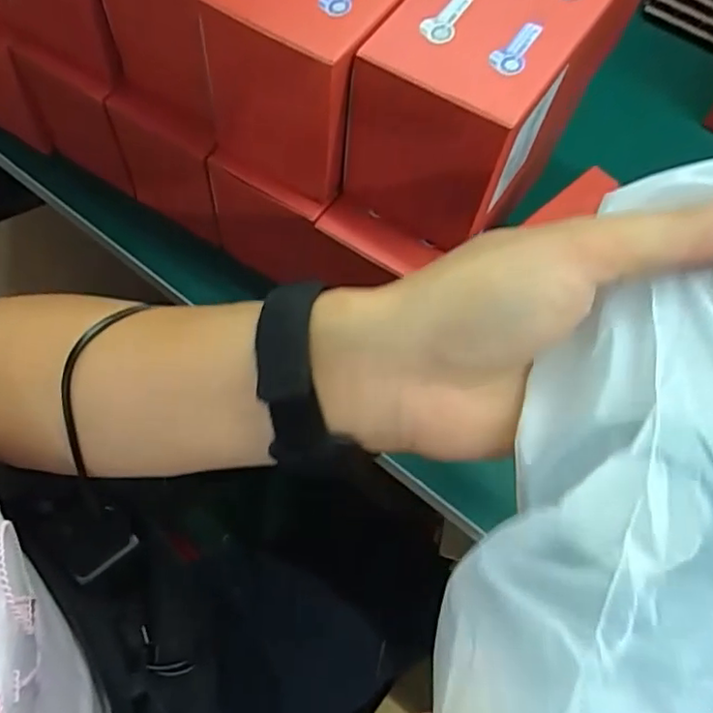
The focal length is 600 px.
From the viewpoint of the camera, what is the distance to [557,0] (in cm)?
28.8

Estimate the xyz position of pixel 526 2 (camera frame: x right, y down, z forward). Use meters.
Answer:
(0.070, -0.149, 0.286)

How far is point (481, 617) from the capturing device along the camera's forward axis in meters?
0.169

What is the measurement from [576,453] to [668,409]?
2.5 centimetres

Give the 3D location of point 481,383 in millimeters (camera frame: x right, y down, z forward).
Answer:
(37, 10, 191)

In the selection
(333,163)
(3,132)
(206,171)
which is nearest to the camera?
(333,163)

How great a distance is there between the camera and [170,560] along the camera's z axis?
427 mm

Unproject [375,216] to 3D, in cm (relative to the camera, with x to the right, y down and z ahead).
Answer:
(0.7, -7.3, 34.0)

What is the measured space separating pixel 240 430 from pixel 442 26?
191 millimetres

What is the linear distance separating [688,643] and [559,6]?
0.850ft

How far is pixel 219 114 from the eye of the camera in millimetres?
339

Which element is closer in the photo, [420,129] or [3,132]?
[420,129]

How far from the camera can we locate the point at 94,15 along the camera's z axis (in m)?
0.340

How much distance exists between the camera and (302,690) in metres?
0.437

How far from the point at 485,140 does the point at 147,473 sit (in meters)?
0.206

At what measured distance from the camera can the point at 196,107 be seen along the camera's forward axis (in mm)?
346

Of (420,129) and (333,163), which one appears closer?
(420,129)

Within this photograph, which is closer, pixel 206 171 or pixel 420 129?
pixel 420 129

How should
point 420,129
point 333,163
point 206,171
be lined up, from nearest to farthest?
point 420,129
point 333,163
point 206,171

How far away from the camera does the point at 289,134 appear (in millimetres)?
318

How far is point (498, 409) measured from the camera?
0.197 meters

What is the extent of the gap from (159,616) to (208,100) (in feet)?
1.110

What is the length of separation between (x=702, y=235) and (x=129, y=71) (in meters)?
0.315
